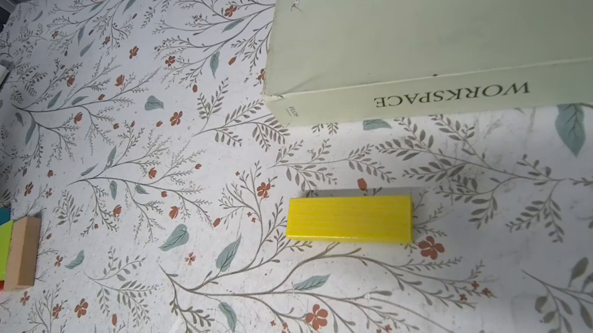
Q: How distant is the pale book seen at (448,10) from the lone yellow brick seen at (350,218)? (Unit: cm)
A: approximately 14.5 centimetres
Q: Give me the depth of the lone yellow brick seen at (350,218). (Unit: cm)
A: approximately 20.4 centimetres
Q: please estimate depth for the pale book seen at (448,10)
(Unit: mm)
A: approximately 192 millimetres
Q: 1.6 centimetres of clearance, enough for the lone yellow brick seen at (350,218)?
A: no
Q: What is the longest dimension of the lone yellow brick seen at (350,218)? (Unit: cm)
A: approximately 8.9 centimetres
